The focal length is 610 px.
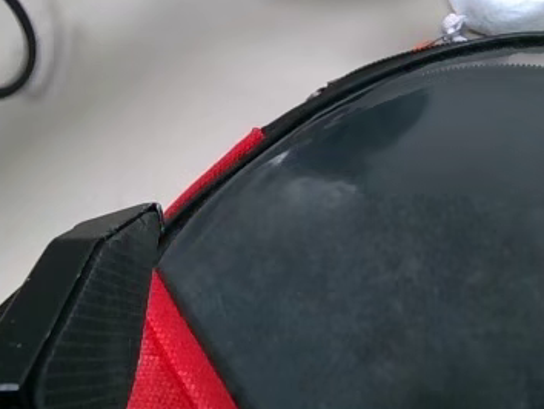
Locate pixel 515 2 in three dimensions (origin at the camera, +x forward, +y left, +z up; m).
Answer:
(0.211, -0.088, 0.073)

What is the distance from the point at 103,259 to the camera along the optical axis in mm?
79

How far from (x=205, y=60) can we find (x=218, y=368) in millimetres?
145

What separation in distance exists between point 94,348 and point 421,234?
0.103 metres

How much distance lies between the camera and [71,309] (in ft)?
0.228

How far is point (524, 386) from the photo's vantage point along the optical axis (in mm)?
136

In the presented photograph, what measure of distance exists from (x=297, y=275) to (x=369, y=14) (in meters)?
0.135

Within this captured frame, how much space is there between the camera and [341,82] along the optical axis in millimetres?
208

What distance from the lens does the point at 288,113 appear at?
8.35 inches

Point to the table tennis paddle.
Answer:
(454, 309)

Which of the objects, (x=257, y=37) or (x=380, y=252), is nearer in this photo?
(x=380, y=252)

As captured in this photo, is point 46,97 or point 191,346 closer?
point 191,346

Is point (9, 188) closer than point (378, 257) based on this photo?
No

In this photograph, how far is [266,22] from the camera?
0.839ft

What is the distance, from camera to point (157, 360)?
15.0cm

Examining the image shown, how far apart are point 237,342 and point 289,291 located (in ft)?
0.059

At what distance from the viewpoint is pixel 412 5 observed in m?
0.243

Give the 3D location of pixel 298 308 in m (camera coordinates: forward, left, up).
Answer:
(0.150, -0.007, -0.025)
